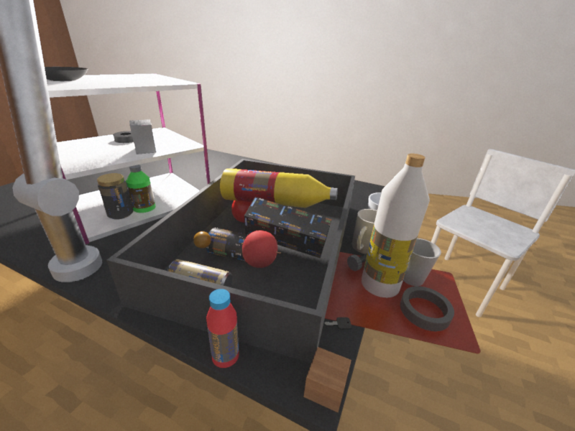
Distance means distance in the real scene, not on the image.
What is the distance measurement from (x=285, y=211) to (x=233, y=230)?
0.702 feet

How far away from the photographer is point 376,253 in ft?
1.978

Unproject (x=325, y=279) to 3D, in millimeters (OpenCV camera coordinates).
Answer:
(67, 114, 508)

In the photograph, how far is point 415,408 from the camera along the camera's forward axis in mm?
1253

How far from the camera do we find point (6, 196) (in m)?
0.954

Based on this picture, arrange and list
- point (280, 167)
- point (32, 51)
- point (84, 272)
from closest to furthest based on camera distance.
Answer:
point (32, 51) → point (84, 272) → point (280, 167)

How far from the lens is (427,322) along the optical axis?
1.836ft

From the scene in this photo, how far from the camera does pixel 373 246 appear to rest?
0.607 meters

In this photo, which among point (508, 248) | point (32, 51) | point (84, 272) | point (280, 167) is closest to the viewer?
point (32, 51)

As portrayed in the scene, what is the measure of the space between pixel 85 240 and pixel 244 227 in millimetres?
413

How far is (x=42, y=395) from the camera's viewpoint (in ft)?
4.027

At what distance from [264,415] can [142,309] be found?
92.4cm

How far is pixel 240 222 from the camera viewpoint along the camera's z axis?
2.881ft

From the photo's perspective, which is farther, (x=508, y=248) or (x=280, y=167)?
(x=508, y=248)

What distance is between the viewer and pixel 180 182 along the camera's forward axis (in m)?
1.080

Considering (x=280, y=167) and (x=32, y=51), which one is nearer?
(x=32, y=51)

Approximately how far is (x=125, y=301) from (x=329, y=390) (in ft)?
1.393

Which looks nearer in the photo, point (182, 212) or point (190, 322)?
point (190, 322)

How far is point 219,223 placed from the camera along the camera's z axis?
866 mm

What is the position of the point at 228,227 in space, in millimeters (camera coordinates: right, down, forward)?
(-176, 35, 851)

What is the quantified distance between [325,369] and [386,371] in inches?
46.13

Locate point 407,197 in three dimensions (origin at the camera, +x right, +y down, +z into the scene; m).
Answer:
(0.218, -0.033, 0.522)

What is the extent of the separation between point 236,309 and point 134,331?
22.3cm
